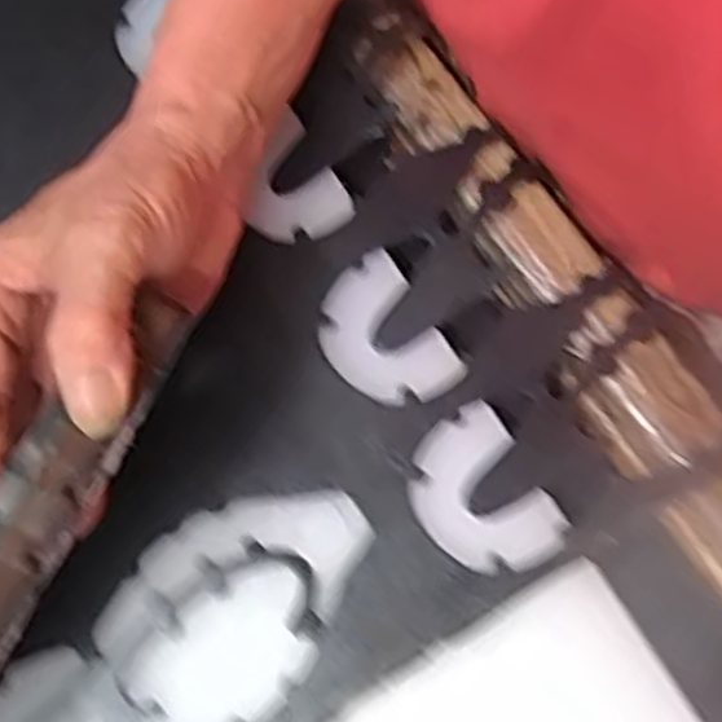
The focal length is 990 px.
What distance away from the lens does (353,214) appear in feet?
1.353

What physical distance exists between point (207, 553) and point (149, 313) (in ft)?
0.358

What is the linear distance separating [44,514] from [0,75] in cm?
23.8

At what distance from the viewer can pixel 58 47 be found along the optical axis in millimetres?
446

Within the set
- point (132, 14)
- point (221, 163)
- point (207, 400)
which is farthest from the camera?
point (132, 14)

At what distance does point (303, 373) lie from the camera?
0.398 meters

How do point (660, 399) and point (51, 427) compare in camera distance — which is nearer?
point (51, 427)

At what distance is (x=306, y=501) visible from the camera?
0.383 metres

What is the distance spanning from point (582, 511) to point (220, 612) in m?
0.140

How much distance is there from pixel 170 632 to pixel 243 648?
28mm

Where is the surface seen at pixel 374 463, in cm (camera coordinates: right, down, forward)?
(0.5, 4.0, 38.6)

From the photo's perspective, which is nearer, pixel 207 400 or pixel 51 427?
pixel 51 427

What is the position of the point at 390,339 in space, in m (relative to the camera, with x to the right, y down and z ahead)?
(0.012, -0.009, 0.397)

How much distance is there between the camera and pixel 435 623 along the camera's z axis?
0.367m

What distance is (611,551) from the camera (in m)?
0.368

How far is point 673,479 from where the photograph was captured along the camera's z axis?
0.378 m

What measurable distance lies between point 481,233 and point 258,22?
12.2 centimetres

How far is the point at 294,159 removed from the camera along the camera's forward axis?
420 millimetres

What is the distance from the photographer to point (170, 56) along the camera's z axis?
1.180 feet

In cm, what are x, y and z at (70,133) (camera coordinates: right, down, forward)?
(-12.9, -10.1, 44.0)

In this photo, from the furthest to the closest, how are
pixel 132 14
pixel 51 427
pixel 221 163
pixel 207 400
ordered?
pixel 132 14, pixel 207 400, pixel 221 163, pixel 51 427

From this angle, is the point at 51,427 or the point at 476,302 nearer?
the point at 51,427

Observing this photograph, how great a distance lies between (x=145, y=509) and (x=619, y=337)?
199mm
